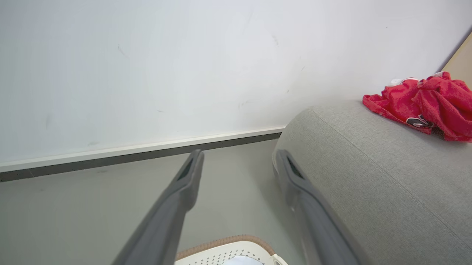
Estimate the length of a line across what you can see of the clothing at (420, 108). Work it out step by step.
True span ≈ 12.2 cm
Edge pixels: (414, 128), (432, 75)
Span in pixels = √((432 − 414)² + (128 − 75)²) = 56 px
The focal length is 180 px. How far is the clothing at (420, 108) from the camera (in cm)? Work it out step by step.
Distance = focal length × true span / span in pixels = 180 × 12.2 / 56 = 39.2 cm
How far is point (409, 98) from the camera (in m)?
0.420
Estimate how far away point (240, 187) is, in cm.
64.4
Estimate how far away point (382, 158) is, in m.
0.356
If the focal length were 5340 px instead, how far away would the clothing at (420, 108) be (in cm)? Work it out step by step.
Distance = focal length × true span / span in pixels = 5340 × 12.2 / 56 = 1163.4 cm
